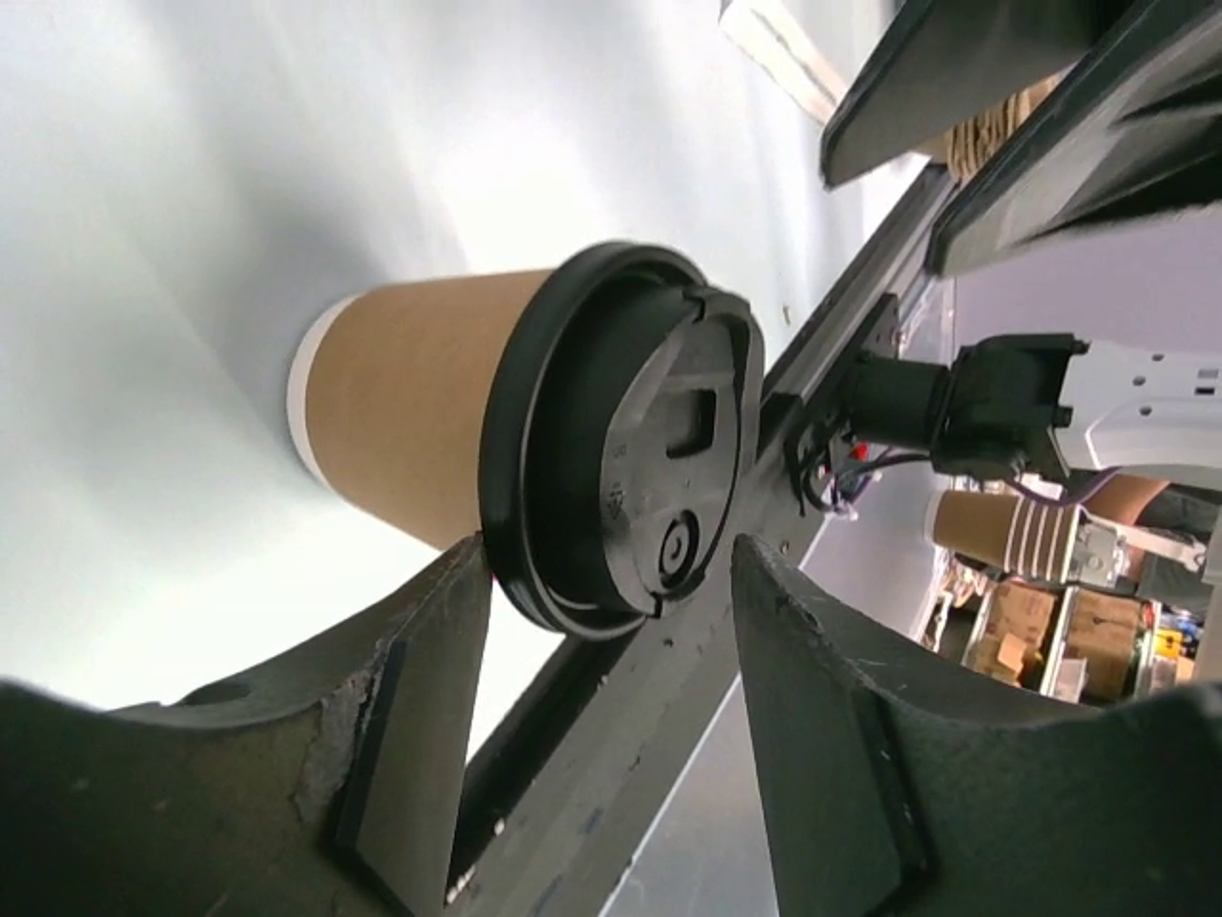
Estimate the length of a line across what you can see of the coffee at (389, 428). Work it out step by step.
Physical size ~ 6.0 cm
Opposite edges: (366, 511), (431, 281)
Size in the image = sqrt((431 - 366)**2 + (511 - 281)**2) = 239 px
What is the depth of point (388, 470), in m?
0.17
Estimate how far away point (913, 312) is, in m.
0.65
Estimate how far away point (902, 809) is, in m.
0.06
